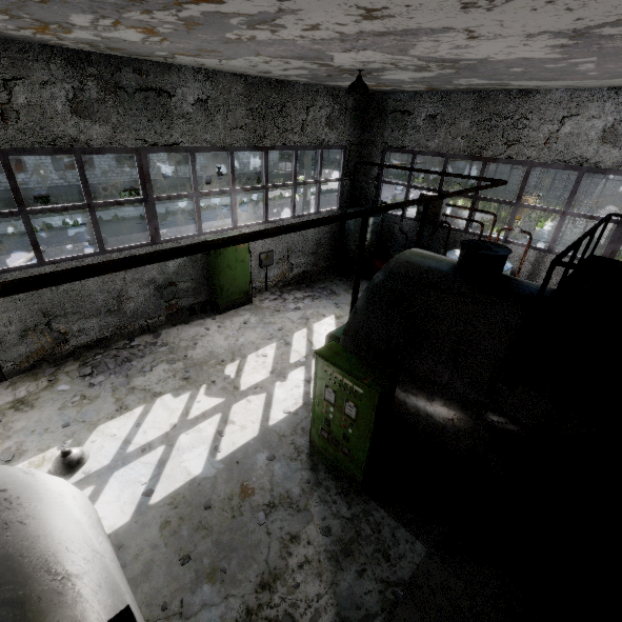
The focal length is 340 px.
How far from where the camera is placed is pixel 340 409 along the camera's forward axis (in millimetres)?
5678

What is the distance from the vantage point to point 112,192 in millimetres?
24889

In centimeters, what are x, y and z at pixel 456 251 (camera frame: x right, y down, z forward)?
(504, -208, 1185)

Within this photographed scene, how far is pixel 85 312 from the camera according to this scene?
8.80 m

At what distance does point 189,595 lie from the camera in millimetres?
4639

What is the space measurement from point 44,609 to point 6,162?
8.12 meters

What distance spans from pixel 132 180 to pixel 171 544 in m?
28.3

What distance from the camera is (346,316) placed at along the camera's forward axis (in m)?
11.8

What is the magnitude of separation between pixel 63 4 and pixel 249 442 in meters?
7.23

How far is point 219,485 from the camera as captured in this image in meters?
6.06

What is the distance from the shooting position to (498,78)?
8031 millimetres

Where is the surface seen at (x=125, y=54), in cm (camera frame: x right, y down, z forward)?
(-396, -548, 715)

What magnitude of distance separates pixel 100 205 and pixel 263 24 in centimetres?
599

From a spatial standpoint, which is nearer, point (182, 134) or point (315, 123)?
point (182, 134)

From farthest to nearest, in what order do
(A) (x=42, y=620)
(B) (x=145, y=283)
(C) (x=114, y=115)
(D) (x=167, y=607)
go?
(B) (x=145, y=283) → (C) (x=114, y=115) → (D) (x=167, y=607) → (A) (x=42, y=620)

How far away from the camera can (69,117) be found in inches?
281

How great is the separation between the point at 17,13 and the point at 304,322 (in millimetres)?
8875

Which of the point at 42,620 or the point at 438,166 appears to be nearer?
the point at 42,620

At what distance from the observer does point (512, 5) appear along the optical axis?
11.2 ft

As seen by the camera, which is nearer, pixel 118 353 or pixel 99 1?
pixel 99 1

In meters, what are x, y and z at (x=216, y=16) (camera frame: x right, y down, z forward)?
(-1.18, -3.66, 4.19)

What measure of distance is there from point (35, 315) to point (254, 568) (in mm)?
7569

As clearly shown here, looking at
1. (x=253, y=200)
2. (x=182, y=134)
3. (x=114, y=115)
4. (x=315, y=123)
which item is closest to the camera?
(x=114, y=115)
